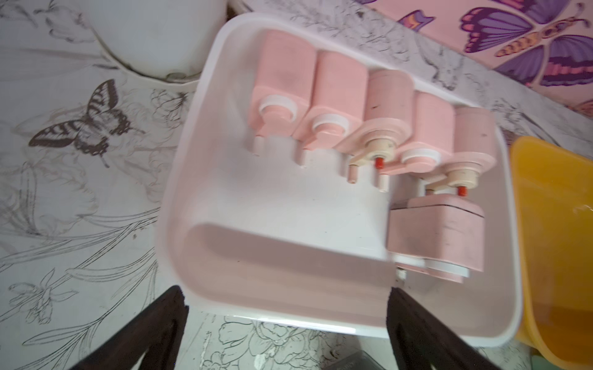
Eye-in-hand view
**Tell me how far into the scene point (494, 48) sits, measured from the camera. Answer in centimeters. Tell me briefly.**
The estimated depth of point (494, 48) from the camera is 38.5 cm.

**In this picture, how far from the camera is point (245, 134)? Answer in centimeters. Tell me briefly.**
Along the camera's viewing axis, point (245, 134) is 24.2 cm out.

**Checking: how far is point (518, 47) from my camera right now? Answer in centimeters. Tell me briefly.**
The camera is separated from point (518, 47) by 37.8 cm.

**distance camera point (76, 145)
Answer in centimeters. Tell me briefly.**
Point (76, 145) sits 19.8 cm from the camera.

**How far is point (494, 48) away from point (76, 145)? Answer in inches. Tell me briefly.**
The Euclidean distance from point (494, 48) to point (76, 145) measures 25.5 in.

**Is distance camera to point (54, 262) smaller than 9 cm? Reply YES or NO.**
NO.

